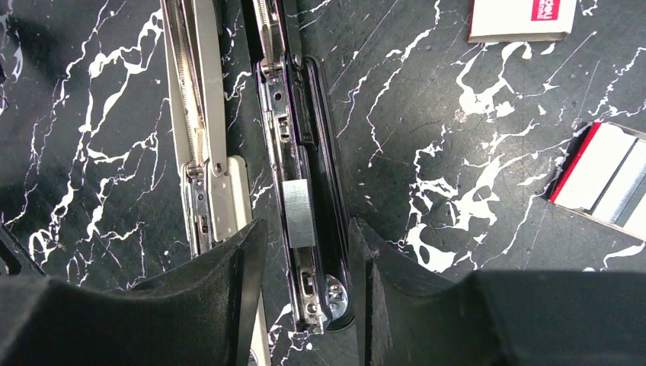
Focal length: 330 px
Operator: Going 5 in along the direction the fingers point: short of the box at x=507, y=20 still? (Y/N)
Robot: N
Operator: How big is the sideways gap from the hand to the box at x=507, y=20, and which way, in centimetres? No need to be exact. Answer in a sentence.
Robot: Centering the tool tip on the box at x=507, y=20 calls for a sideways translation of 9 cm to the right.
